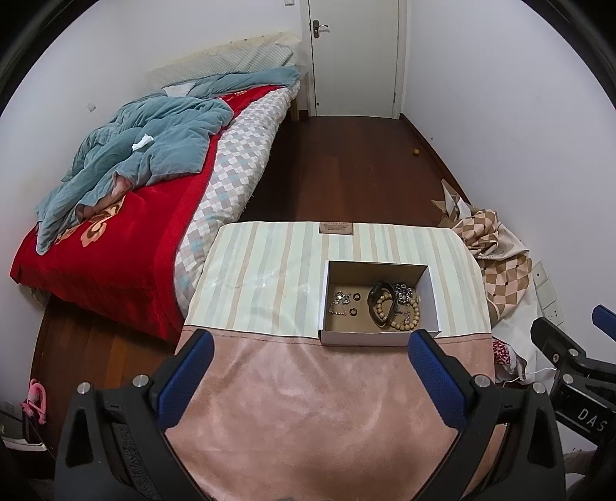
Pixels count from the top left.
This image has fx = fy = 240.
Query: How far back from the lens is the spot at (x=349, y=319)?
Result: The camera is 388 mm from the spot at (x=349, y=319).
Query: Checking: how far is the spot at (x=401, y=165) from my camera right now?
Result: Depth: 1436 mm.
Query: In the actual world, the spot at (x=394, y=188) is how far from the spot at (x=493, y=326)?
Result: Somewhere around 948 mm.
